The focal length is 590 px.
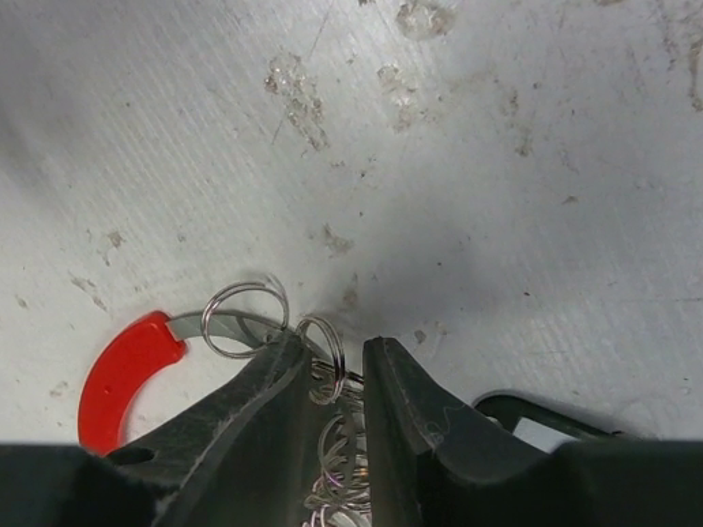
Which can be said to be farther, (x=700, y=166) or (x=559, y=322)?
(x=559, y=322)

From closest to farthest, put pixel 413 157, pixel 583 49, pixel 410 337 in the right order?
pixel 583 49 < pixel 413 157 < pixel 410 337

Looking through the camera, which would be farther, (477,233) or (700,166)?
(477,233)

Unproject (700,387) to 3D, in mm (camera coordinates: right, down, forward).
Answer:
(80, 28, 134)

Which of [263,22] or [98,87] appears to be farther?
[98,87]

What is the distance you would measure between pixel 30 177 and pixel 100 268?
3.2cm

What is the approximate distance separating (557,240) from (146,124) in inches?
4.00

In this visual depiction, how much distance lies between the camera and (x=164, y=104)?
0.14m

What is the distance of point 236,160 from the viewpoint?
14.4 cm

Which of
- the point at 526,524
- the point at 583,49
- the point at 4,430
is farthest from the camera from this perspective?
the point at 4,430

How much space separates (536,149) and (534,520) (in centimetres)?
9.7

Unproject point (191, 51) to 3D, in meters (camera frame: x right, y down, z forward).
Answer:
(-0.036, -0.048, 0.133)

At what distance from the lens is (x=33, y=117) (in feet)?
0.52

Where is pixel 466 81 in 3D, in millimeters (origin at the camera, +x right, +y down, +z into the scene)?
(23, -36, 117)

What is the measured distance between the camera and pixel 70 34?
0.461ft

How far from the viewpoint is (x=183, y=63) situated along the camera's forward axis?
5.31 inches

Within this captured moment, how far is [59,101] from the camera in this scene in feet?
0.50

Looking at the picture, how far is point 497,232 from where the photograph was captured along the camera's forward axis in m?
0.13

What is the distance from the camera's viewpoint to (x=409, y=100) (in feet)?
0.40

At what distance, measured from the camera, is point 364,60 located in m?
0.12

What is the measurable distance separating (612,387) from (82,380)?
0.575 ft

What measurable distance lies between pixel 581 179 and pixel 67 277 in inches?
6.00
